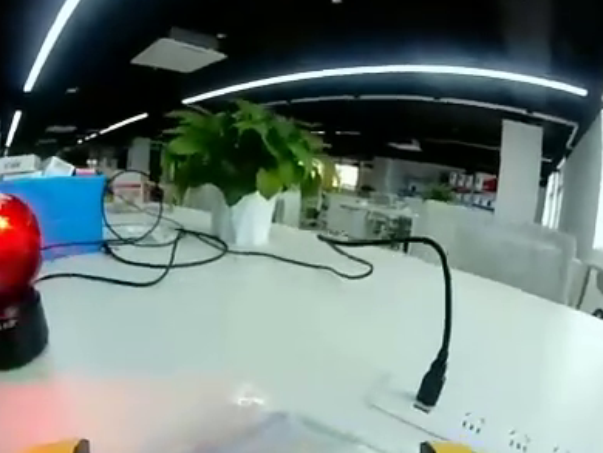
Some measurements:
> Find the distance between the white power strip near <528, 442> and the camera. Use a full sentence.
The white power strip near <528, 442> appears at a camera distance of 15.8 cm.
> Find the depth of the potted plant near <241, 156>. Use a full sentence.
The photo places the potted plant near <241, 156> at a depth of 61.0 cm.
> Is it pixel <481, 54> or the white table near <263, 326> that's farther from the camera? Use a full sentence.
Checking pixel <481, 54> against the white table near <263, 326>, the farther from the camera turns out to be pixel <481, 54>.
